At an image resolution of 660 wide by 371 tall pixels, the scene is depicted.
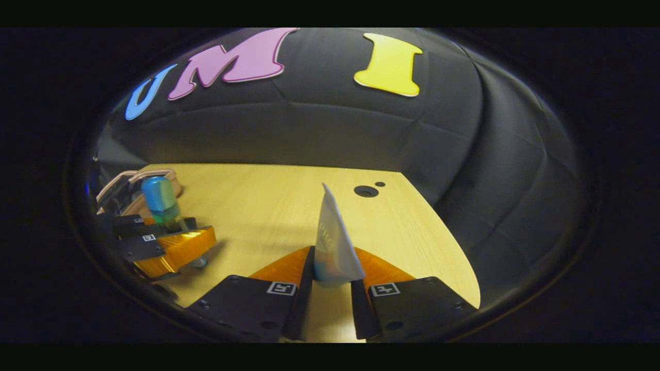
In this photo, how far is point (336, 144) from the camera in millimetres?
404

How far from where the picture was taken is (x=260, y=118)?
0.331 metres

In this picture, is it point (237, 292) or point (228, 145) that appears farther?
point (228, 145)

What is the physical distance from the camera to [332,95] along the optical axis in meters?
0.291

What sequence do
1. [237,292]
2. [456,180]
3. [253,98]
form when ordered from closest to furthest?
[237,292]
[253,98]
[456,180]

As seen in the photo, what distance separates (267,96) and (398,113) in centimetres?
34.1

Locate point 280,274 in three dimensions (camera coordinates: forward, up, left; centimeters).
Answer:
(9.1, -6.0, 3.4)

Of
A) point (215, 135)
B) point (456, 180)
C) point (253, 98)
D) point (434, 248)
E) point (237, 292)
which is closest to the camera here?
point (237, 292)

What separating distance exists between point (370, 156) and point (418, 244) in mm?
313

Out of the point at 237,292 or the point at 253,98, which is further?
the point at 253,98

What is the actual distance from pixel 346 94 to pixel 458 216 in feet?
2.053

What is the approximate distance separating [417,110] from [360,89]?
0.557 feet

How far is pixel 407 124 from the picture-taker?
0.342 m

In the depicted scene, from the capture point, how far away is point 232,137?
366 millimetres

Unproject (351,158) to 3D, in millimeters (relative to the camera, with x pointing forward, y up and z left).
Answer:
(442, 131, -61)

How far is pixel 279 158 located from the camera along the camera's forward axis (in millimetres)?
439

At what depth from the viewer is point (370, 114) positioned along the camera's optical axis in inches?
12.98

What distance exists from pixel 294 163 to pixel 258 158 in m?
0.120

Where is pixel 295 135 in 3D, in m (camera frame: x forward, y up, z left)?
(0.380, 0.191, 0.093)

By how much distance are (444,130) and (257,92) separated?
55.2 centimetres

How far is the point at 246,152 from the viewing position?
0.417 meters

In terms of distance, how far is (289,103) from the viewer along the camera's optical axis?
305 millimetres
